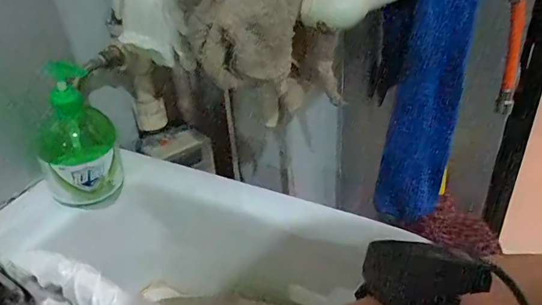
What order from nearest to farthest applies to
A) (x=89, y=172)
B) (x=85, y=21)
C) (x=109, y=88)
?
1. (x=89, y=172)
2. (x=85, y=21)
3. (x=109, y=88)

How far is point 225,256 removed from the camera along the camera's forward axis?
53.5cm

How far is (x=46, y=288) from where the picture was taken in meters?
0.240

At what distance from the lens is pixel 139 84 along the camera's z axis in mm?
621

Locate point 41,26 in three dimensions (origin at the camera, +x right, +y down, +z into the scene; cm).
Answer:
(-26.0, -14.3, 50.2)

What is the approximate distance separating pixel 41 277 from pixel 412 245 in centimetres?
21.6

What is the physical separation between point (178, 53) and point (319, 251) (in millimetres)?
273

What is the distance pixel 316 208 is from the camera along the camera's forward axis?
459 mm

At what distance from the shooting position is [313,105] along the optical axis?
1.780ft

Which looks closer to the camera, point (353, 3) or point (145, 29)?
point (353, 3)

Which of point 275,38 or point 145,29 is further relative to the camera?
point 145,29

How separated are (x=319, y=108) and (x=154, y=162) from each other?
0.714 ft

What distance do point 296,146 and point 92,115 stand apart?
0.272m

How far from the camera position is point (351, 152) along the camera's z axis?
23.94 inches

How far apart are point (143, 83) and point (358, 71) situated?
0.315 m

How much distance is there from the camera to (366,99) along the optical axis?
50.6cm

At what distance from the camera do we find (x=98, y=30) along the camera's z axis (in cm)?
53.7

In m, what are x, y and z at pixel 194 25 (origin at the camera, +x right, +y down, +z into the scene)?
(-0.077, -0.129, 0.450)

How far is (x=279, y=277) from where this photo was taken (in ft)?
1.634

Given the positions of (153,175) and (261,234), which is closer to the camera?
(261,234)

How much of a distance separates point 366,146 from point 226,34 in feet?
0.859

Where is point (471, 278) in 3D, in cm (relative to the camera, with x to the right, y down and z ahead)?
(12.1, 7.6, 26.7)

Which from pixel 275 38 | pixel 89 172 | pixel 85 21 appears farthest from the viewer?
pixel 85 21
